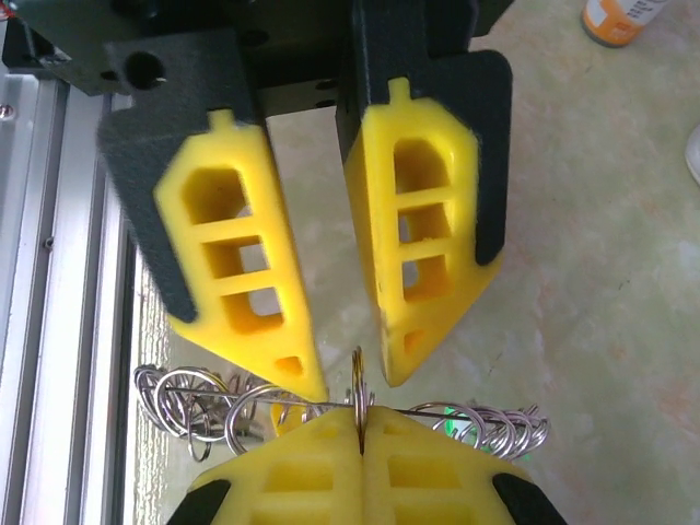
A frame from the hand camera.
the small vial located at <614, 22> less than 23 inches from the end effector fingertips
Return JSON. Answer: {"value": true}
